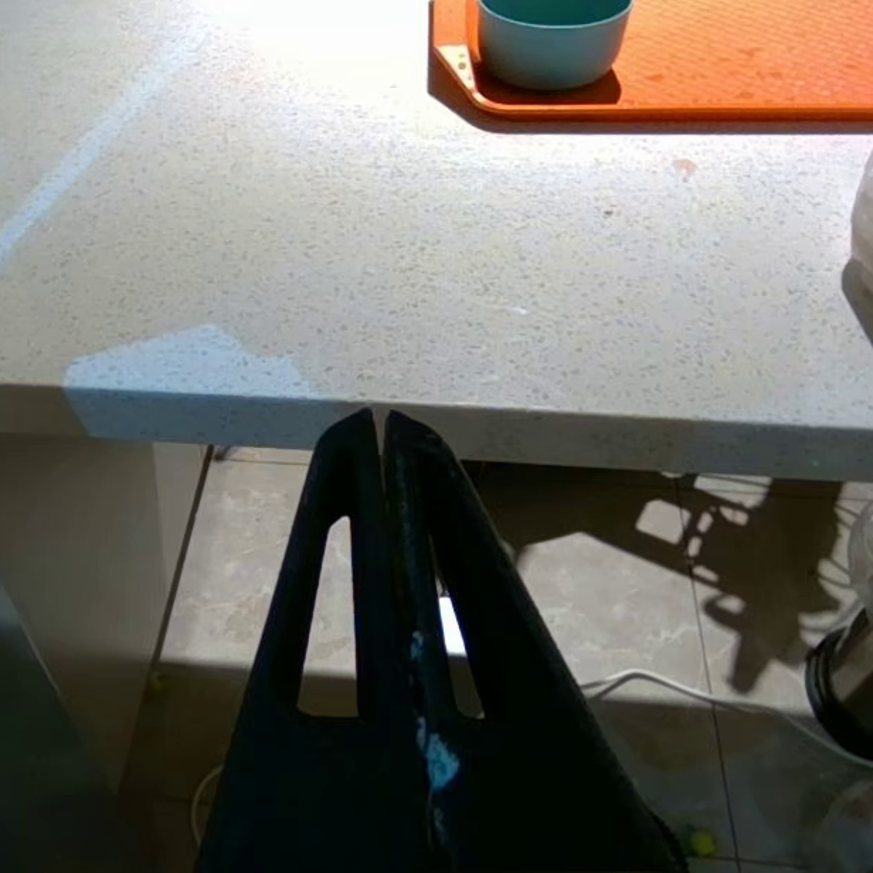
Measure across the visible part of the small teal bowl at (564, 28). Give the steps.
Actual size ≈ 10.0 cm
Endpoints: (478, 28), (625, 28)
Apparent size = 625 − 478 = 147 px
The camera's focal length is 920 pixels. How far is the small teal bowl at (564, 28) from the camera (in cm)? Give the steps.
Distance from the camera = focal length × actual size / apparent size = 920 × 10.0 / 147 = 62.6 cm
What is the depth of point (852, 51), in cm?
69.2
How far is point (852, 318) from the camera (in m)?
0.49
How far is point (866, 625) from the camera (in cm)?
109.5
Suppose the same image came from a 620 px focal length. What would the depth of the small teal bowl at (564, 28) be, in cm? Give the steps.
Distance from the camera = focal length × actual size / apparent size = 620 × 10.0 / 147 = 42.2 cm
